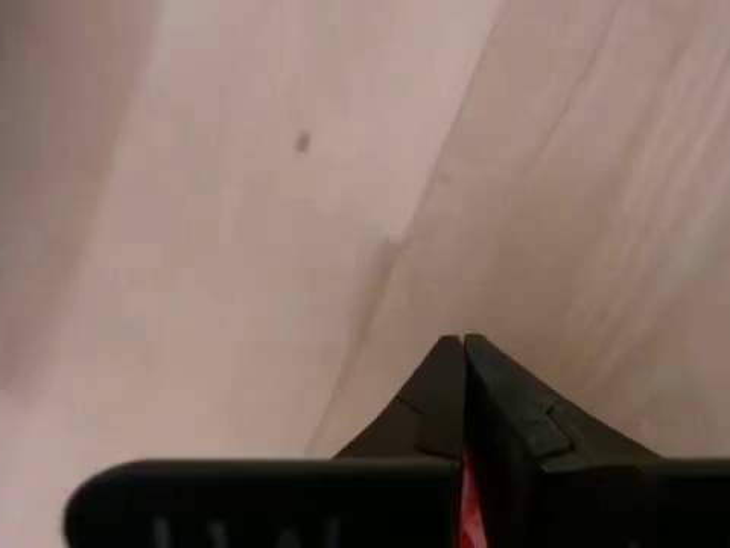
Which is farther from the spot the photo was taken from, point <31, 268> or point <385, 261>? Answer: It would be point <31, 268>.
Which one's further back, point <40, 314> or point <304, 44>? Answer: The more distant is point <40, 314>.
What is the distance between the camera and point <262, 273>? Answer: Somewhere near 14.3 centimeters.
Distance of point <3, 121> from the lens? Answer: Its depth is about 16.0 centimeters.
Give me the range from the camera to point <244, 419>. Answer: 14.7 centimeters or so.
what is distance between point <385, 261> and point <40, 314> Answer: Close to 11.1 centimeters.
